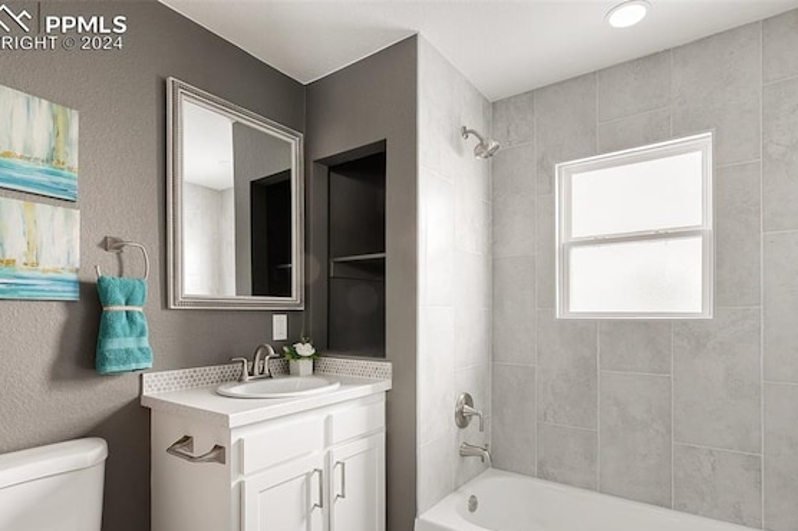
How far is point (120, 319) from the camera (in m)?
1.577
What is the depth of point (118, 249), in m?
1.658
